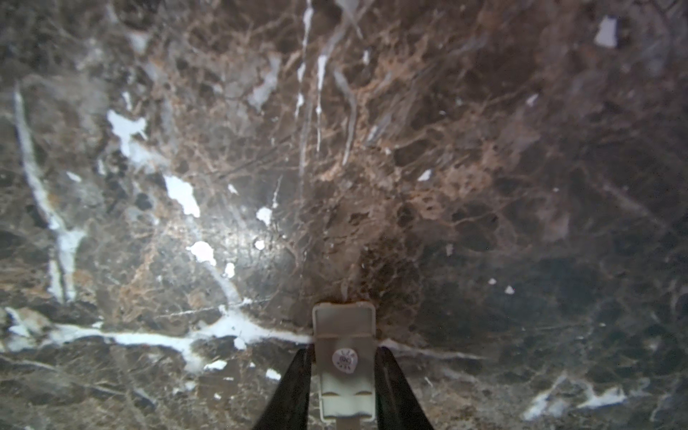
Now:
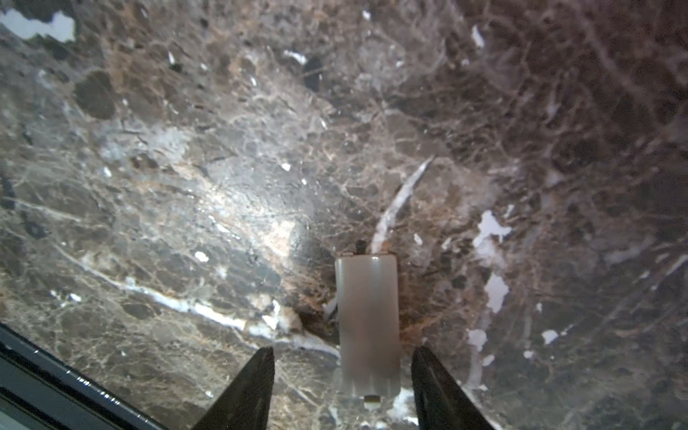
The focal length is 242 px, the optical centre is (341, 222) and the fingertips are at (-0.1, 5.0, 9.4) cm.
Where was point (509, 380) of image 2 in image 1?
[264, 281]
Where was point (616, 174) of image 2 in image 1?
[191, 2]
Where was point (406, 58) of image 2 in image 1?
out of view
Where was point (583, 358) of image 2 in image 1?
[311, 222]
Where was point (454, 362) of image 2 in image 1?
[202, 287]
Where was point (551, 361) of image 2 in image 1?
[286, 240]
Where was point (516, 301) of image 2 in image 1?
[207, 194]
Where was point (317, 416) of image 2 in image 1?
[131, 403]
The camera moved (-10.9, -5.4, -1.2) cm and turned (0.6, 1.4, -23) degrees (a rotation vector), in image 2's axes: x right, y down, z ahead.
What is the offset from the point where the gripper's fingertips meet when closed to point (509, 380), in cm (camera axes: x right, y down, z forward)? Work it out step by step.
Same point in image 1: (264, 281)
Lens distortion: small
Without the rotation = (264, 281) rotated by (-0.6, -1.4, 23) degrees = (240, 248)
Disparity in x = 240 − 509 = -269 px
Pixels from centre = 240 − 341 = -101 px
Depth = (focal length × move right − pixels from centre × move ahead) ÷ disparity = (242 × (-10.9) − (-101) × (-1.2)) ÷ (-269) = (-2637.8 − 121.2) ÷ (-269) = -2759 ÷ (-269) = 10.3 cm
Right of the camera ≈ 7.2 cm
Down from the camera ≈ 6.3 cm
From the fingertips = (right, down, depth) − fingertips = (7.2, 6.3, 10.3) − (-0.1, 5.0, 9.4) = (7.3, 1.3, 0.9) cm
Between the fingers? no
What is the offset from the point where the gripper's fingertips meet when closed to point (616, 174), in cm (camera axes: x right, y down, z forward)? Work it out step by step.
Same point in image 1: (191, 2)
Lens distortion: small
Without the rotation = (191, 2) rotated by (-0.6, -1.4, 23) degrees = (283, -38)
Disparity in x = 283 − 616 = -333 px
Pixels from centre = 283 − 341 = -58 px
Depth = (focal length × move right − pixels from centre × move ahead) ÷ disparity = (242 × (-10.9) − (-58) × (-1.2)) ÷ (-333) = (-2637.8 − 69.6) ÷ (-333) = -2707.4 ÷ (-333) = 8.1 cm
Right of the camera = (x − centre x) × depth ÷ focal length = (616 − 341) × 8.1 ÷ 242 = 9.2 cm
Down from the camera = (y − centre y) × depth ÷ focal length = (174 − 222) × 8.1 ÷ 242 = -1.6 cm
From the fingertips = (right, down, depth) − fingertips = (9.2, -1.6, 8.1) − (-0.1, 5.0, 9.4) = (9.3, -6.6, -1.3) cm
Between the fingers? no
